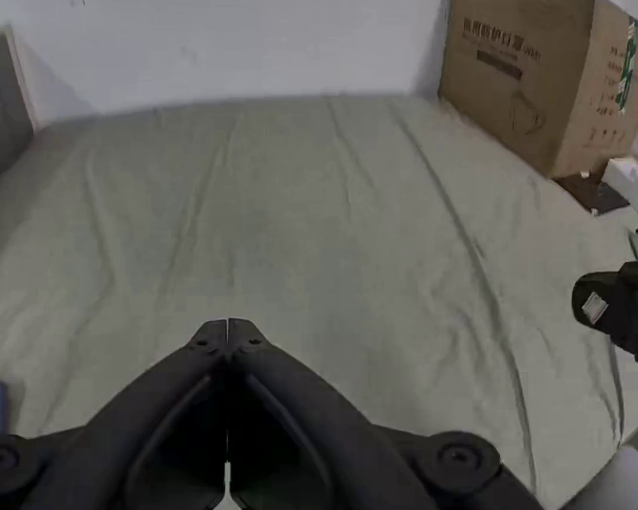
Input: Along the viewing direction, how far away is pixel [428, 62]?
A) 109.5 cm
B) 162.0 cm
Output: A)
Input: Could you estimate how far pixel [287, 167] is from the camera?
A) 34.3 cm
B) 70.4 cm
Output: B)
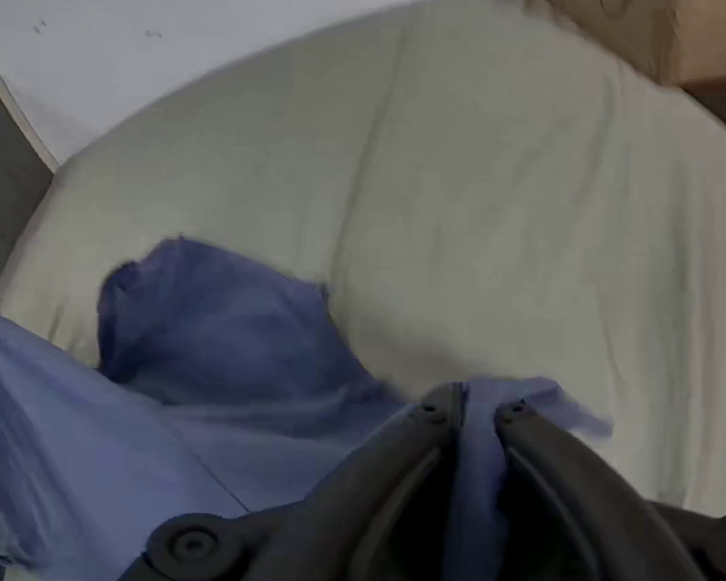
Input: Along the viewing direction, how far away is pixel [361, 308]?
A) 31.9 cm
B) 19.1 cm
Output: A)
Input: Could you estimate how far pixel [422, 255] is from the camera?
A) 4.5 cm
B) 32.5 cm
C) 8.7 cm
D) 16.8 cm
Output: B)
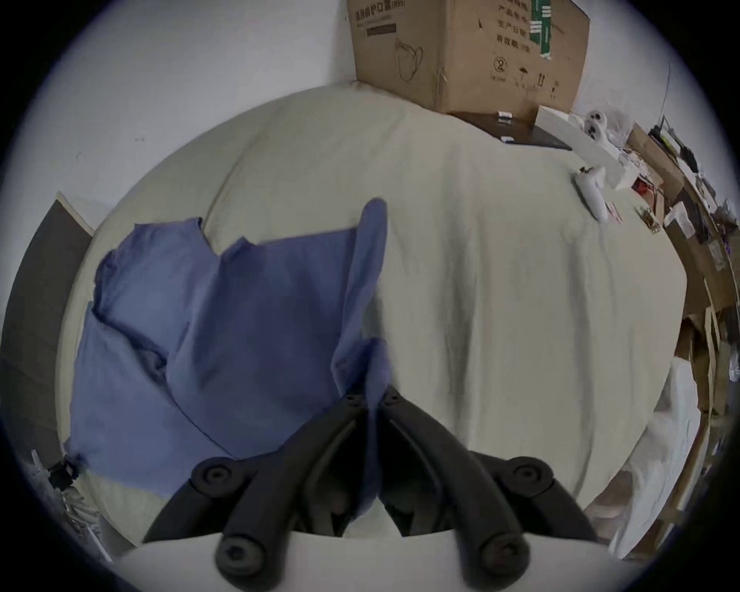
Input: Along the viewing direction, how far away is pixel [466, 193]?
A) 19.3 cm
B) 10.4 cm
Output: A)
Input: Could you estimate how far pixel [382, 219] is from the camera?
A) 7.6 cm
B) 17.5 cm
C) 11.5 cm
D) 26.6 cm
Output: B)
